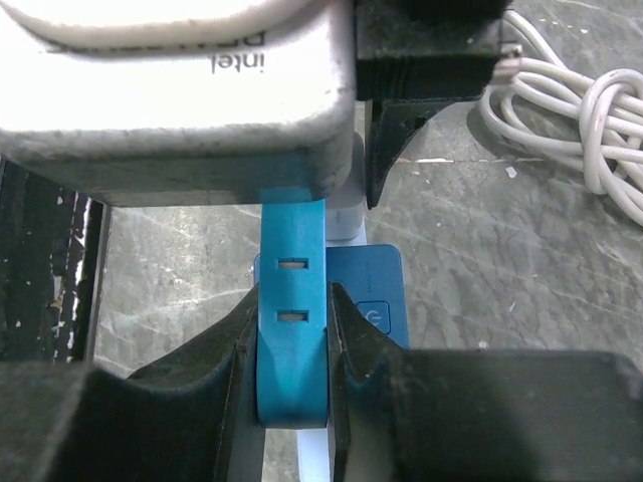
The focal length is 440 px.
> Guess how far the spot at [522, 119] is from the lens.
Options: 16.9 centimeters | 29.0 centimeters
29.0 centimeters
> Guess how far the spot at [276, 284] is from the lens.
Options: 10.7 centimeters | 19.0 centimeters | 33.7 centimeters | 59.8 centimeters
10.7 centimeters
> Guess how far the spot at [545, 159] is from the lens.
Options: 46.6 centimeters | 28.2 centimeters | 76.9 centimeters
28.2 centimeters
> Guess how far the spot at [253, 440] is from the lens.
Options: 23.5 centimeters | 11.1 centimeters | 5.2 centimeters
11.1 centimeters
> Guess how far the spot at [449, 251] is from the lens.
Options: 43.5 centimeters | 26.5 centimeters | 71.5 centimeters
26.5 centimeters
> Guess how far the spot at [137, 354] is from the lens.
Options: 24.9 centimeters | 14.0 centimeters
24.9 centimeters
